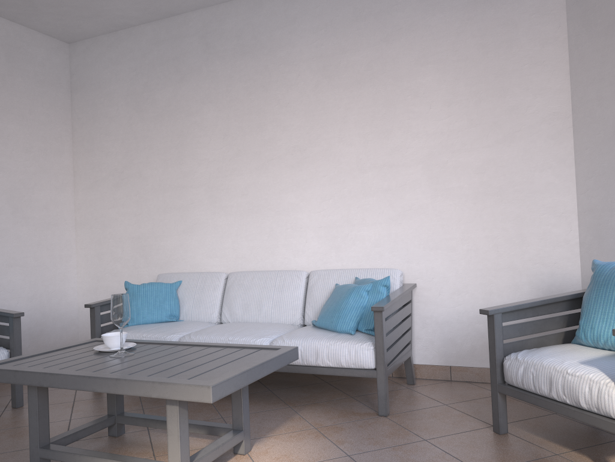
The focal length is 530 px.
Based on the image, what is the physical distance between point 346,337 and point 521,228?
1.32 meters

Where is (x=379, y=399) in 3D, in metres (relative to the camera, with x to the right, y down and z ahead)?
(0.39, 0.91, 2.89)

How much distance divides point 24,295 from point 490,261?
3.67 metres

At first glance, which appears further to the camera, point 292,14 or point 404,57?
point 292,14

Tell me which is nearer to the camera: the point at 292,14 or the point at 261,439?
the point at 261,439

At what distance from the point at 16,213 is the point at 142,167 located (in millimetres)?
1072

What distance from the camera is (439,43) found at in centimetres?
356

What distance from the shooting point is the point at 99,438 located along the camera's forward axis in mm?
2731

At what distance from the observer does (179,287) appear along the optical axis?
4.13 metres

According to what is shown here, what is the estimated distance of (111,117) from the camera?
474cm

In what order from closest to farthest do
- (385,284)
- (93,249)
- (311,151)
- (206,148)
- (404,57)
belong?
1. (385,284)
2. (404,57)
3. (311,151)
4. (206,148)
5. (93,249)

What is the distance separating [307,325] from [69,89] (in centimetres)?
322

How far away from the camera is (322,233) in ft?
12.8

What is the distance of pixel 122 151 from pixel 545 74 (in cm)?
341

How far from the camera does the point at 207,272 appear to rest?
13.5 ft

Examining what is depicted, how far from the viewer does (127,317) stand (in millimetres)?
2477

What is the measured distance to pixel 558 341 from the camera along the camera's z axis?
2725 mm

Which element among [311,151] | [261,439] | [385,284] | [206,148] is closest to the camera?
[261,439]

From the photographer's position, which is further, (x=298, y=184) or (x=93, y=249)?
(x=93, y=249)

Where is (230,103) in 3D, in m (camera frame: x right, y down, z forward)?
(-0.61, -1.01, 4.24)

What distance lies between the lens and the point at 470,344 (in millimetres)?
3479

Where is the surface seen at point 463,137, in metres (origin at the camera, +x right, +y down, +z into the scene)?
(1.03, -0.61, 3.50)

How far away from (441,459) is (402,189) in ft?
6.14
